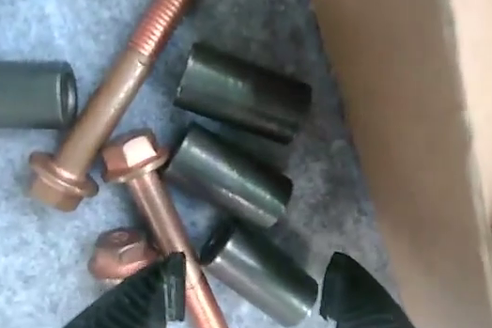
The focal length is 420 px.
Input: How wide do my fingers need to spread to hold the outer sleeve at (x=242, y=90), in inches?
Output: Around 0.7 in, I'd say.
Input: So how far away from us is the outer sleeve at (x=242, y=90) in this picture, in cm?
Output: 11.6 cm, roughly.
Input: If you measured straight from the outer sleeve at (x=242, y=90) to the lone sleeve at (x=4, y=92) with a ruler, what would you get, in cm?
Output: My estimate is 6.2 cm.
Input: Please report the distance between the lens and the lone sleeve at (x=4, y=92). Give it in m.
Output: Around 0.110 m.
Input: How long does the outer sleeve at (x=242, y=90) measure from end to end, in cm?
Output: I make the outer sleeve at (x=242, y=90) about 3.6 cm.
